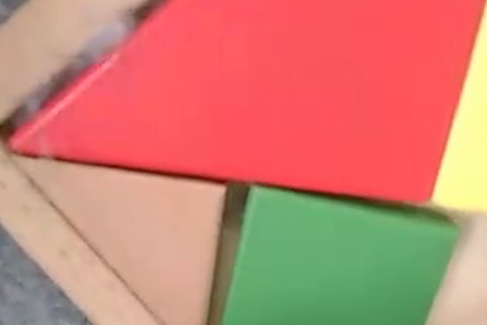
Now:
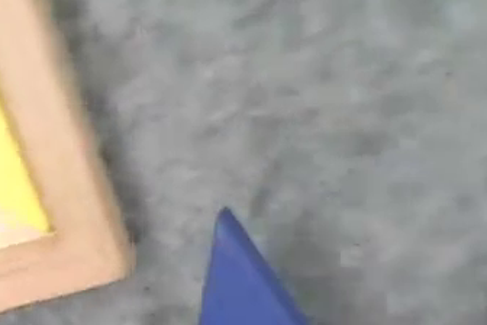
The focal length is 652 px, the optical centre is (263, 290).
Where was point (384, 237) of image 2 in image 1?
out of view
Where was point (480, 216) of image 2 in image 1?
out of view
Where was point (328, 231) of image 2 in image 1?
out of view
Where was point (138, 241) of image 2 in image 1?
out of view
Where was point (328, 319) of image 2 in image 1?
out of view
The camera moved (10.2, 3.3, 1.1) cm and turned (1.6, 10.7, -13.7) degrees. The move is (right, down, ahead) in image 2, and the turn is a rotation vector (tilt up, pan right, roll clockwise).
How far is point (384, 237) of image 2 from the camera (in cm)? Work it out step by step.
Same point in image 1: out of view, so can't triangulate
Depth by eye: about 13.3 cm
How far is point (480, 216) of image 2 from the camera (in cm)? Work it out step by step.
Same point in image 1: out of view, so can't triangulate
Depth by eye: about 13.3 cm
